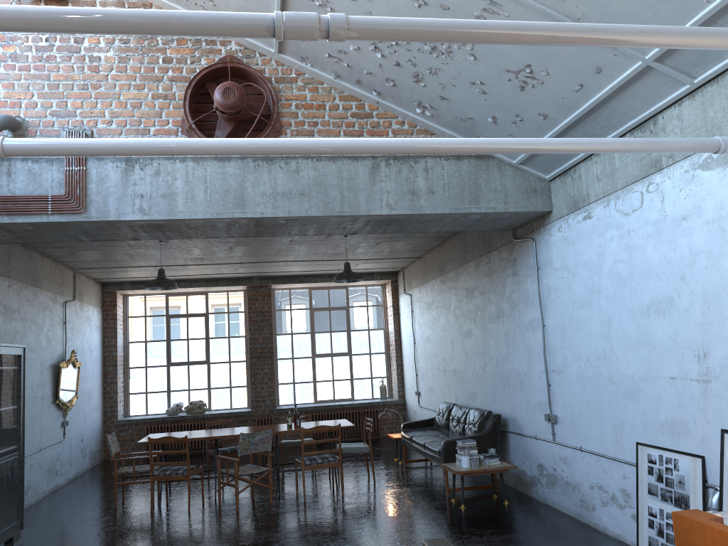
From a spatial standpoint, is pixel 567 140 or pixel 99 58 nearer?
pixel 567 140

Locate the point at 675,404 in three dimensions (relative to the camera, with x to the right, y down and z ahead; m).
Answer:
(2.57, 1.08, 5.21)

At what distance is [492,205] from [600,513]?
3.42m

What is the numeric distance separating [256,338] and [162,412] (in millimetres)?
2867

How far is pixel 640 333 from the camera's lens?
5.64 m

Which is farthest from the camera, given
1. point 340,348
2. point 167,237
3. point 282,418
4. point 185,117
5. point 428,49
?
point 340,348

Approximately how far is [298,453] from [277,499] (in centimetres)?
421

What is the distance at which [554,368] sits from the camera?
24.0ft

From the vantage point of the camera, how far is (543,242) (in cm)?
748

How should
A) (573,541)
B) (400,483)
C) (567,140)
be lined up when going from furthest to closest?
1. (400,483)
2. (573,541)
3. (567,140)

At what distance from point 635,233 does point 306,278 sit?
10.1 meters

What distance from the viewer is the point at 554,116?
5961 mm

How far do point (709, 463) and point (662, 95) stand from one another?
9.53 feet

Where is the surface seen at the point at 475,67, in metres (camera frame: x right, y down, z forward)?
(1.01, -1.86, 5.70)

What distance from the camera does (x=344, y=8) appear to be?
5.63 metres

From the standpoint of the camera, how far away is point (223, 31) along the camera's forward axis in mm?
2236

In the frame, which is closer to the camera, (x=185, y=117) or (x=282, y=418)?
(x=185, y=117)

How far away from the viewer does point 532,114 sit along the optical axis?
6.08m

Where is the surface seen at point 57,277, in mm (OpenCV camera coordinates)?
(-5384, 81, 11090)

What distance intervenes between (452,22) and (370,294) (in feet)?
45.2

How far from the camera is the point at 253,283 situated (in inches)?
581

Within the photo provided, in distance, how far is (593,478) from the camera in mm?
6544

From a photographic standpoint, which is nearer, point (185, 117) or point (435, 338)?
point (185, 117)
